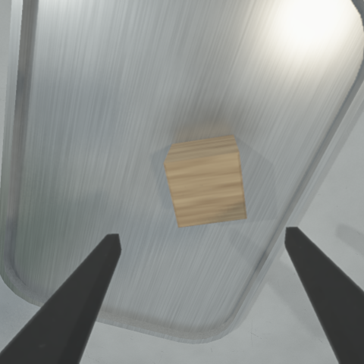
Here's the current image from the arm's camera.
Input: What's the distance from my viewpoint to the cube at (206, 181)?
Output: 15.0 centimetres
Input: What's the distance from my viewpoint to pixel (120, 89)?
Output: 17.5 centimetres
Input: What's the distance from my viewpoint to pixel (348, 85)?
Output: 16.1 centimetres
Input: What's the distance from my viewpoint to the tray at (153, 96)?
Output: 17.5 centimetres
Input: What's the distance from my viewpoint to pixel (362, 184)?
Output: 18.7 centimetres
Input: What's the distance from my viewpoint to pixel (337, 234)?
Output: 20.5 centimetres
